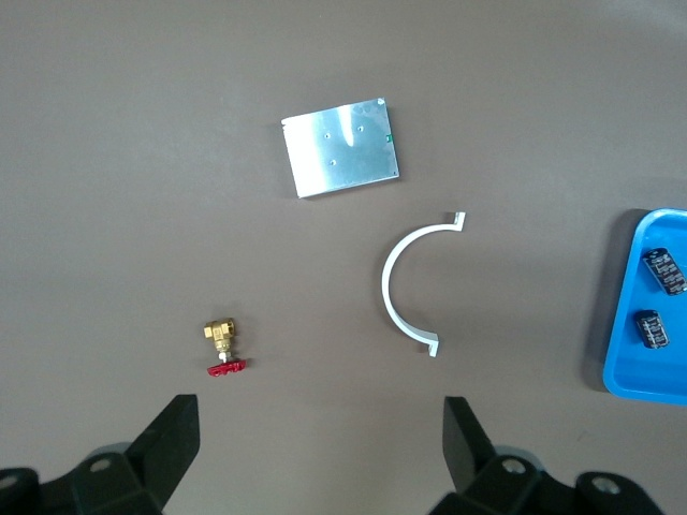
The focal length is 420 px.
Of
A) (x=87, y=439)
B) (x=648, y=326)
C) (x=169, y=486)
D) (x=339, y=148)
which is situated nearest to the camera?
(x=169, y=486)

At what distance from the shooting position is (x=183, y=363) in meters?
0.60

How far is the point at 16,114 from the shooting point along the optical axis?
0.55 meters

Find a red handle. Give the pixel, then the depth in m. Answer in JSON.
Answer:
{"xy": [227, 368], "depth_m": 0.570}

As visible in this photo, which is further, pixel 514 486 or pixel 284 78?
pixel 284 78

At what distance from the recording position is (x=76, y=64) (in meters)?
0.54

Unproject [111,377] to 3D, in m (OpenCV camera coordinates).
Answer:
(-0.344, 0.168, 0.602)

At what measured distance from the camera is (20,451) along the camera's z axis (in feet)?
2.03

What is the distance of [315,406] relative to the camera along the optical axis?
23.96 inches

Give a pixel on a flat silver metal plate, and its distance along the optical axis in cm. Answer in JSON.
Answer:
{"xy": [341, 152], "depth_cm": 51.8}

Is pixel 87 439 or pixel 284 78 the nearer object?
pixel 284 78

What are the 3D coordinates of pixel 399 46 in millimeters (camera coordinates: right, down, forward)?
(68, -279, 536)

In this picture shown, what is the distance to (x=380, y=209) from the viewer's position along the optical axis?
567 mm

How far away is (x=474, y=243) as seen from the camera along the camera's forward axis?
22.52 inches

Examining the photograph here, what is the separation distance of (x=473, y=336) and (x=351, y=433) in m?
0.23

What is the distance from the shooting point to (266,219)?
570 millimetres

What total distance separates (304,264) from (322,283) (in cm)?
3.7

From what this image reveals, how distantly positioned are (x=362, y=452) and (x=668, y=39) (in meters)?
0.70

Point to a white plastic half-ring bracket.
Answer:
[386, 281]

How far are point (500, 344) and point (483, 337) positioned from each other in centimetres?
2.8
